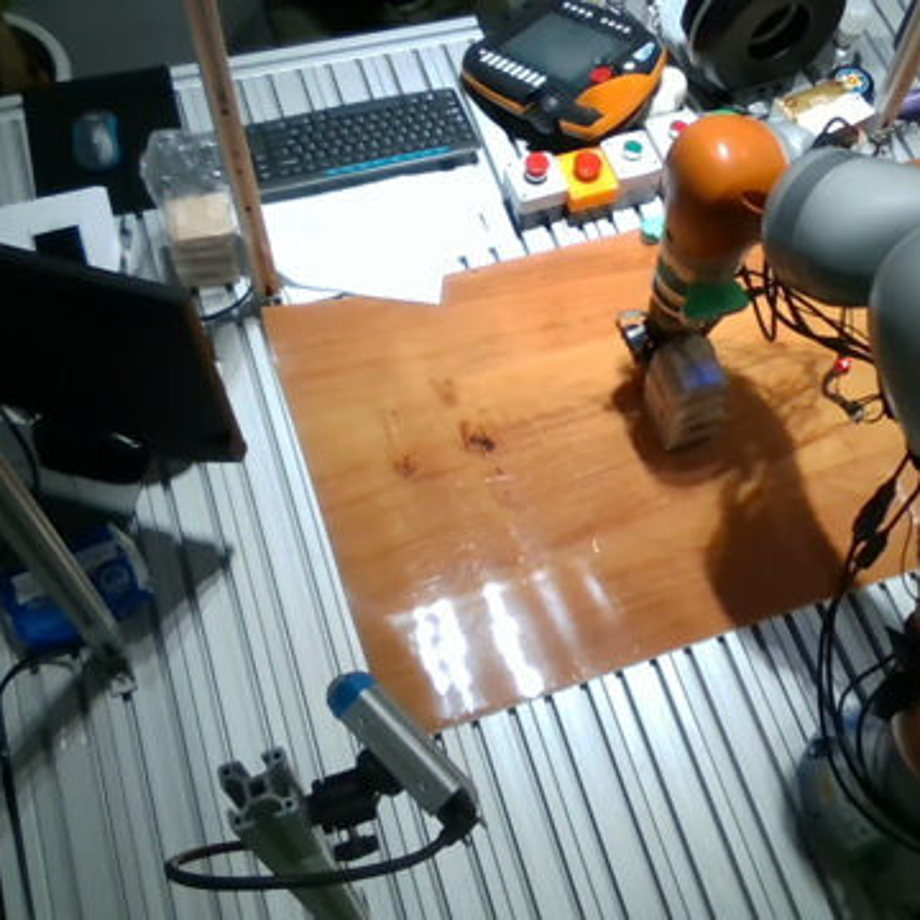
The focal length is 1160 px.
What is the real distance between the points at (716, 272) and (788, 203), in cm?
25.3
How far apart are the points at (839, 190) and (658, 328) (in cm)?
46.3
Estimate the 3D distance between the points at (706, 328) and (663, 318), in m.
0.10
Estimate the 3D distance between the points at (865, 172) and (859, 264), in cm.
8.0
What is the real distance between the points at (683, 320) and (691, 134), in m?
0.28
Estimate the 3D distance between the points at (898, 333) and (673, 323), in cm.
56.5
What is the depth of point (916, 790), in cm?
98.4
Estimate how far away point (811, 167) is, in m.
1.02
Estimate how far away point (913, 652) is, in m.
0.98
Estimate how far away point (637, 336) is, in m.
1.44
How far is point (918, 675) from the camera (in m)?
0.97
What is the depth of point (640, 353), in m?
1.47
